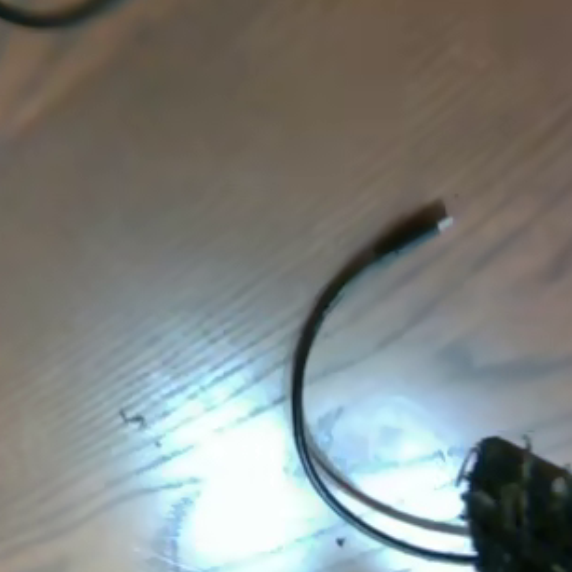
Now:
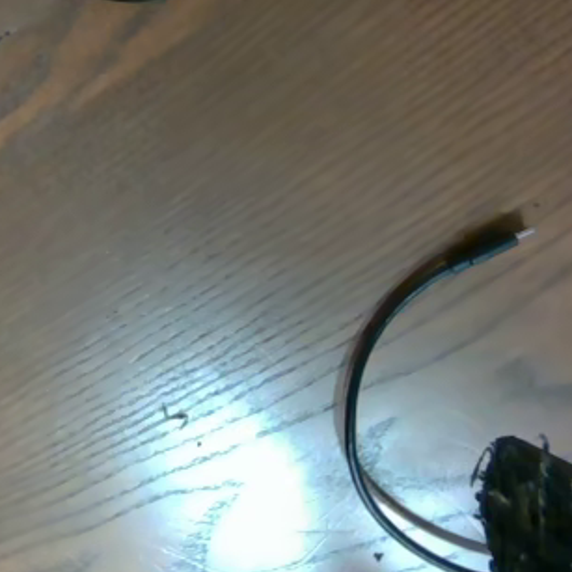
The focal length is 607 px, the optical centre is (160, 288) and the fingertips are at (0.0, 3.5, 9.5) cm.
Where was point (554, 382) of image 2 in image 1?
[491, 362]
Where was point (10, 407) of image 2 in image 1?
out of view
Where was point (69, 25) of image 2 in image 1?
out of view
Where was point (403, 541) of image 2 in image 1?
[358, 525]
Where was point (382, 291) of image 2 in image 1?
[318, 287]
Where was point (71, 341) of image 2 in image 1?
[29, 354]
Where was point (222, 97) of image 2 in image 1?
[148, 112]
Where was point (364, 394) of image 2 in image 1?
[310, 387]
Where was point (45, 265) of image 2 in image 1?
out of view
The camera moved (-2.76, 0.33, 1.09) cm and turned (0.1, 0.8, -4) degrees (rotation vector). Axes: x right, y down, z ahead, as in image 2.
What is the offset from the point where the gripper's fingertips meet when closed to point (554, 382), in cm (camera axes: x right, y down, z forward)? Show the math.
Same point in image 1: (491, 362)
Lens distortion: small
Without the rotation = (491, 362) rotated by (-0.1, -0.8, 4) degrees = (474, 385)
Shift in x = 474 - 554 = -80 px
Pixels from centre = 474 - 160 = 314 px
Depth = (focal length * move right - pixels from centre * move ahead) / shift = (607 * (-2.76) - 314 * 1.09) / (-80) = (-1675.32 - 342.26) / (-80) = -2017.58 / (-80) = 25.2 cm
Right of the camera ≈ 16.5 cm
Down from the camera ≈ 4.0 cm
Offset = (right, down, depth) - fingertips = (16.5, 4.0, 25.2) - (0.0, 3.5, 9.5) = (16.5, 0.5, 15.7) cm
Would the fingertips close on that exact spot? no
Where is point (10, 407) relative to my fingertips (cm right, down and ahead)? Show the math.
Same point in image 1: out of view, so can't triangulate
Estimated depth ≈ 28.3 cm
Right of the camera = (x - centre x) * depth / focal length = (10 - 160) * 28.3 / 607 = -7.0 cm
Down from the camera = (y - centre y) * depth / focal length = (407 - 288) * 28.3 / 607 = 5.5 cm
Offset = (right, down, depth) - fingertips = (-7.0, 5.5, 28.3) - (0.0, 3.5, 9.5) = (-7.0, 2.0, 18.8) cm
Would the fingertips close on that exact spot? no
